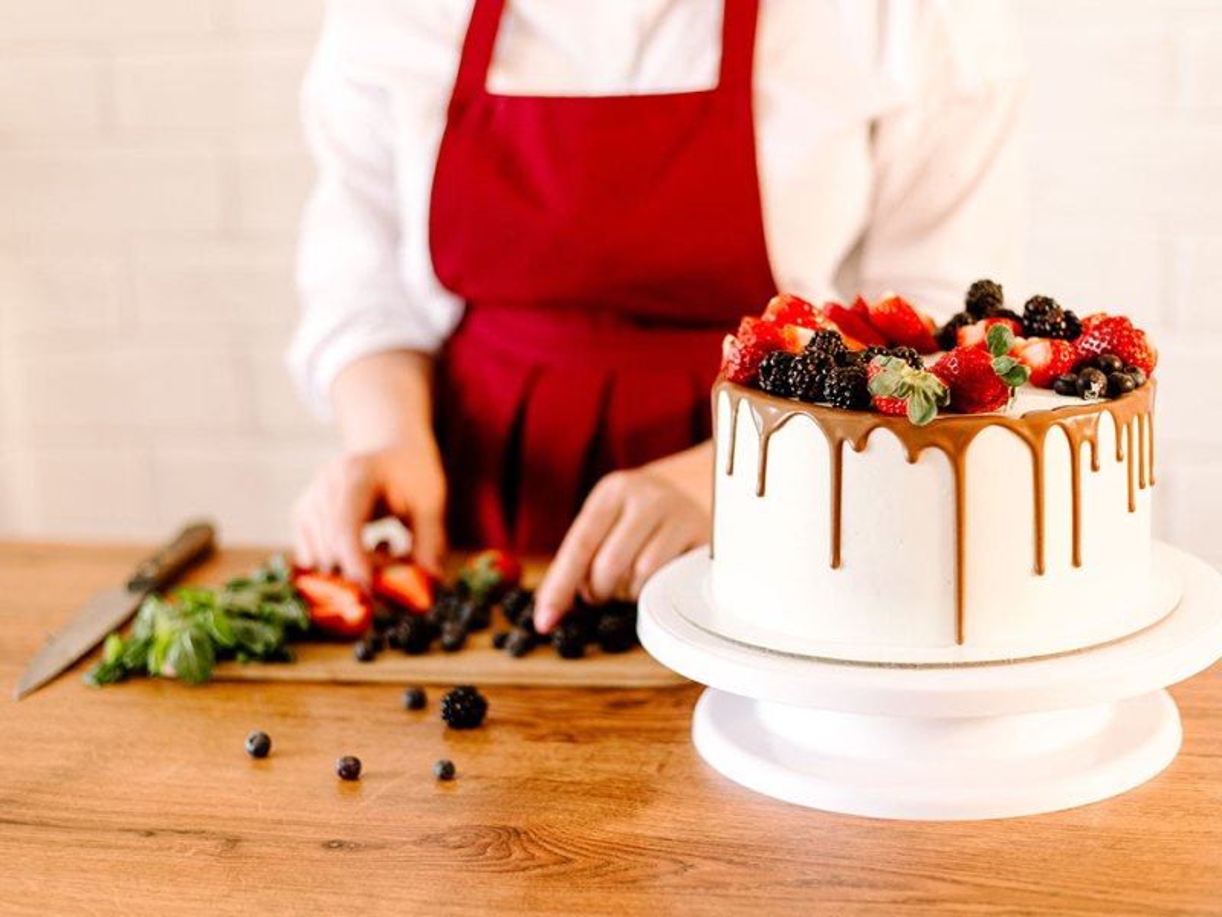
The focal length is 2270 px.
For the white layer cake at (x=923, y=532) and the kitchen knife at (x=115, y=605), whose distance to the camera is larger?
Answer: The kitchen knife.
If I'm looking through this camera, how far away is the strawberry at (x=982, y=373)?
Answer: 104.0 cm.
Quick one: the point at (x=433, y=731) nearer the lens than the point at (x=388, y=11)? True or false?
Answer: True.
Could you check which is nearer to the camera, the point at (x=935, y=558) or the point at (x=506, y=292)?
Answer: The point at (x=935, y=558).
